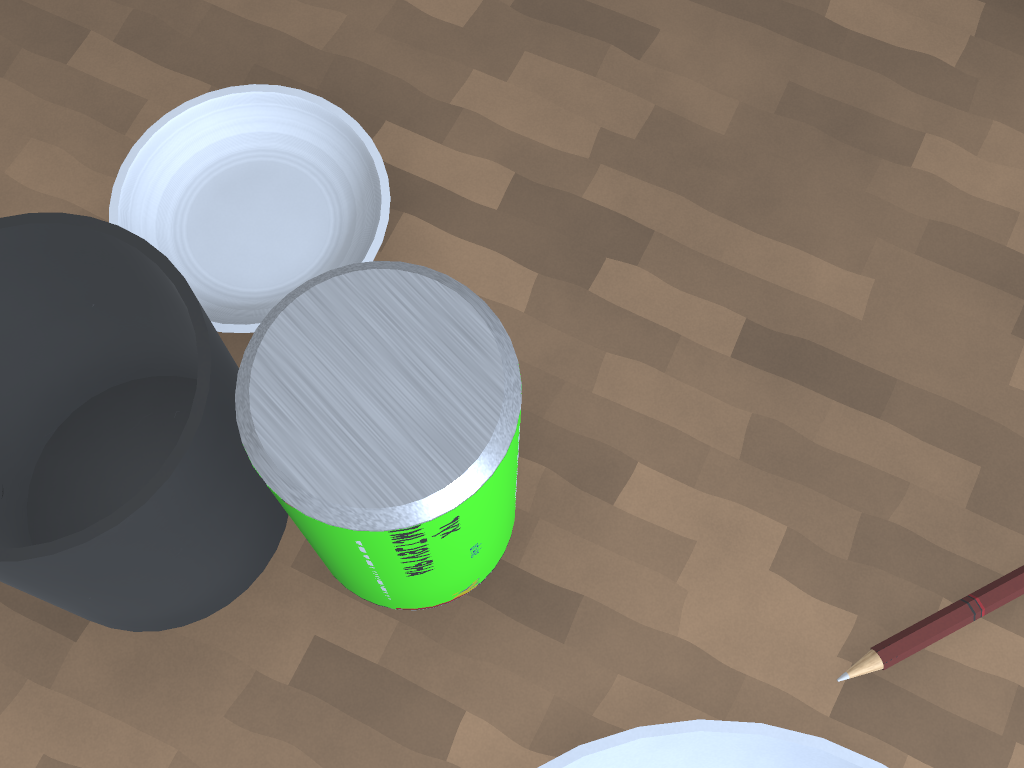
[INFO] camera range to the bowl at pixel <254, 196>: 41.2 centimeters
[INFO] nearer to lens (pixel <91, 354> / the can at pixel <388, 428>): The can at pixel <388, 428>
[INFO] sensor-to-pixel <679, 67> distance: 43.7 centimeters
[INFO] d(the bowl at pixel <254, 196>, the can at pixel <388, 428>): 18.2 centimeters
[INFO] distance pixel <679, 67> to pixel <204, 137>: 17.8 centimeters
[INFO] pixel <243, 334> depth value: 39.8 centimeters
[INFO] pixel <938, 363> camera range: 39.7 centimeters
